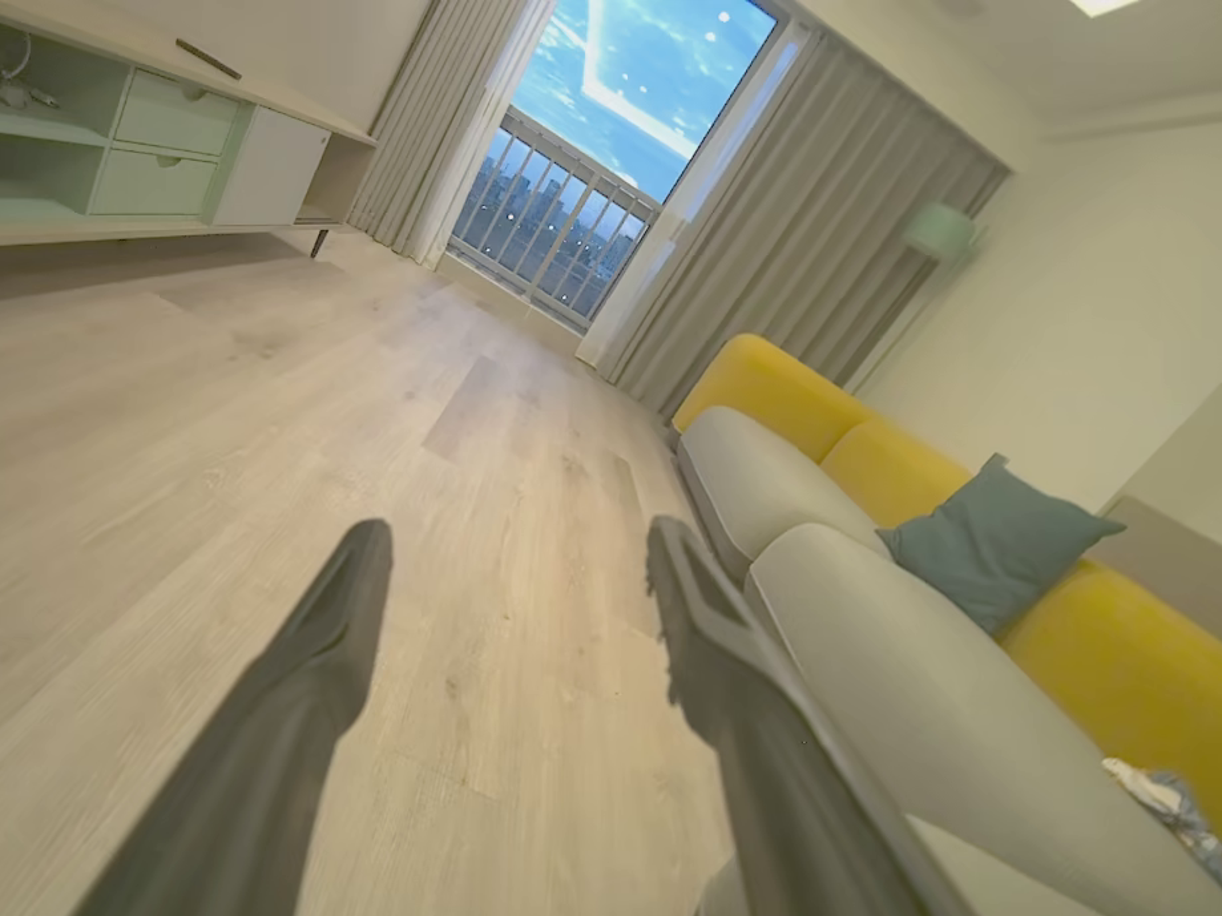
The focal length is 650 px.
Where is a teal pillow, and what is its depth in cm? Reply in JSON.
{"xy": [1005, 536], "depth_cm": 171.5}
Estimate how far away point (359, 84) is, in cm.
289.8
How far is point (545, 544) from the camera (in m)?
1.536
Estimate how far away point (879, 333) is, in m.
3.704
